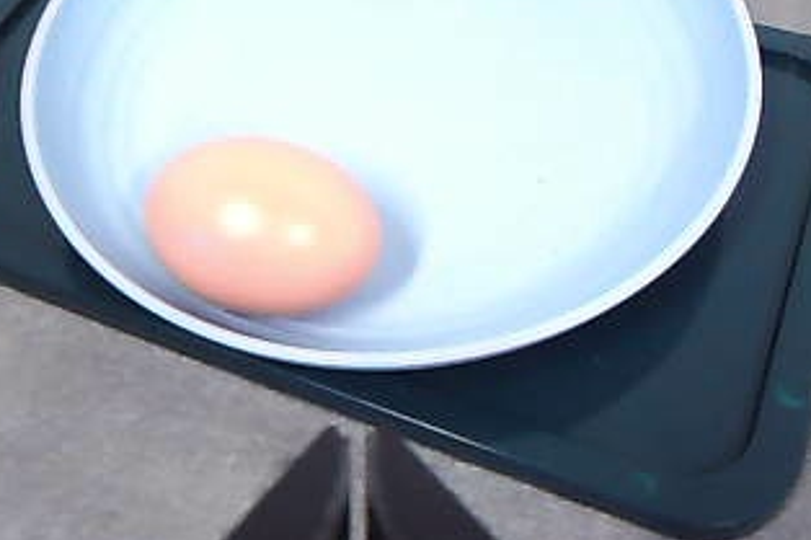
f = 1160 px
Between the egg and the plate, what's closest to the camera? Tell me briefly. The egg is closer to the camera.
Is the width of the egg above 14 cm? no
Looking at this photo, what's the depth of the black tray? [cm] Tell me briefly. Somewhere near 27.6 cm.
